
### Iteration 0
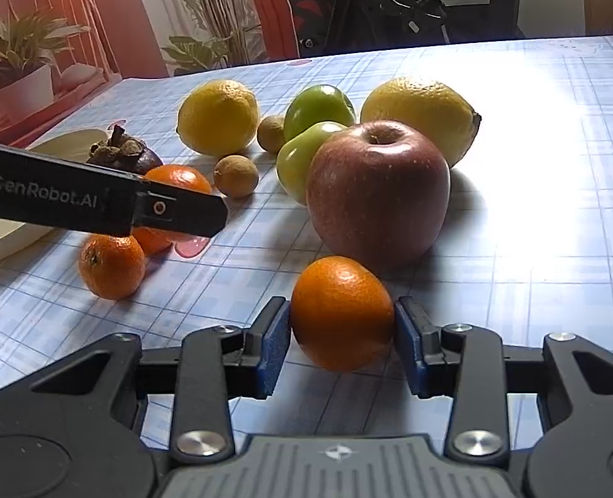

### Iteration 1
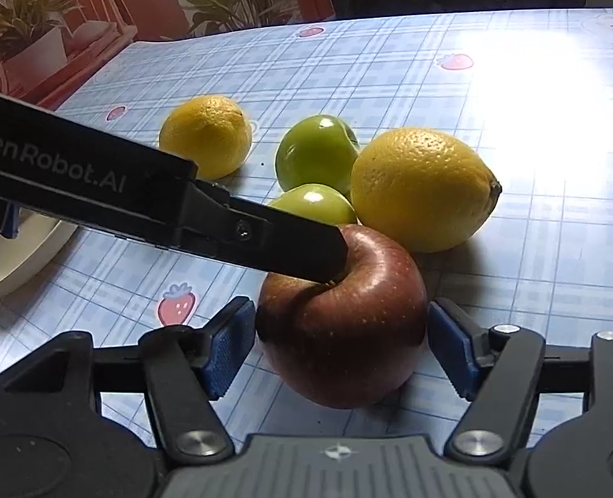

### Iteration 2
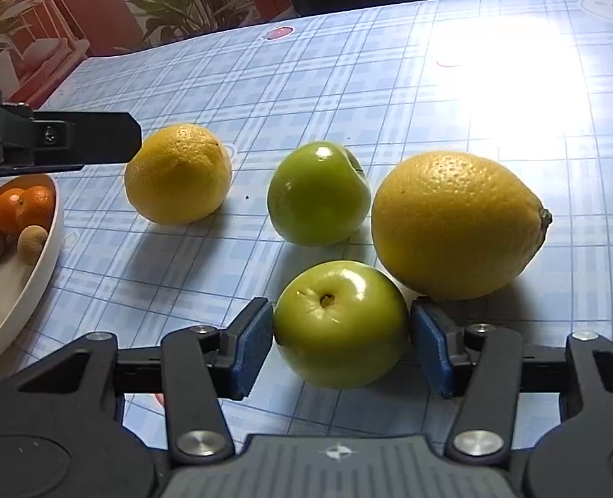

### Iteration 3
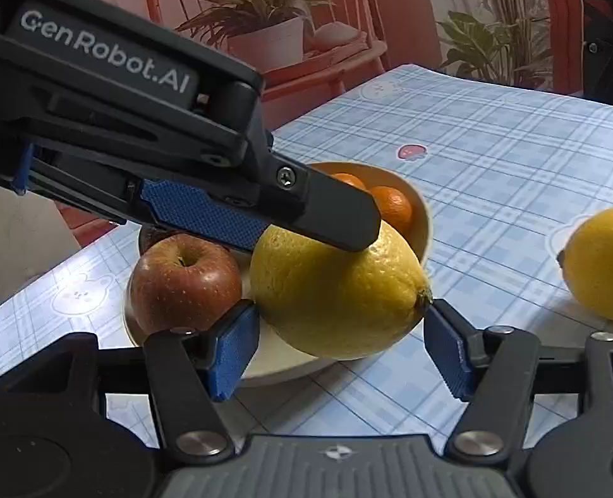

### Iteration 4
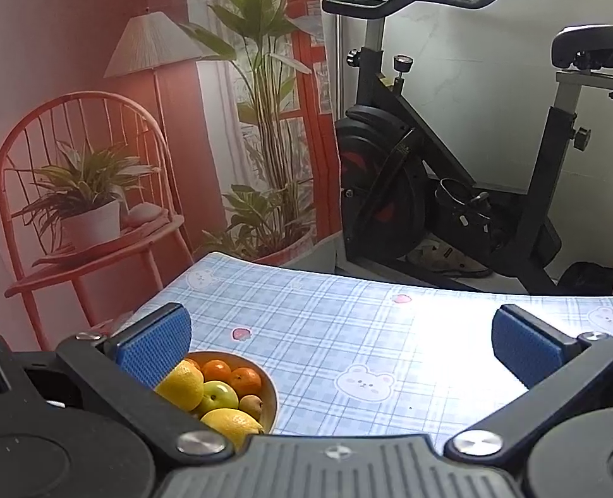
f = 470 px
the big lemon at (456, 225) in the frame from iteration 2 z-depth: 13.7 cm
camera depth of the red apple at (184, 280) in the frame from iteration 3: 21.1 cm
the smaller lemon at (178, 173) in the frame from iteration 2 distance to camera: 21.9 cm
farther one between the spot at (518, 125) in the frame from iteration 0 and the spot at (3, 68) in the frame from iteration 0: the spot at (3, 68) in the frame from iteration 0
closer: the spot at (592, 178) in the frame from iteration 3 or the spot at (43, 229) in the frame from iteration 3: the spot at (592, 178) in the frame from iteration 3
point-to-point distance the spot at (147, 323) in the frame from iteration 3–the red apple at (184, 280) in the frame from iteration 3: 2.8 cm
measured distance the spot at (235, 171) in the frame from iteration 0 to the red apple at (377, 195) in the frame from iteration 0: 11.8 cm
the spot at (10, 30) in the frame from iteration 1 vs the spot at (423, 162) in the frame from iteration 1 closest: the spot at (423, 162) in the frame from iteration 1
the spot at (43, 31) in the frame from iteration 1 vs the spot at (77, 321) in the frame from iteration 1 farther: the spot at (43, 31) in the frame from iteration 1
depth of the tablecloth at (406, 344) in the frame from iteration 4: 51.8 cm
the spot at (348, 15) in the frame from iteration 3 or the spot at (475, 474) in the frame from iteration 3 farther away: the spot at (348, 15) in the frame from iteration 3
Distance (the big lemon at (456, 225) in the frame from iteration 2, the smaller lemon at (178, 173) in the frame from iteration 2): 13.7 cm
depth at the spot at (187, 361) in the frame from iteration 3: 8.5 cm
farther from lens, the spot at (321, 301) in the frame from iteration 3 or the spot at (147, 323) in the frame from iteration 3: the spot at (147, 323) in the frame from iteration 3
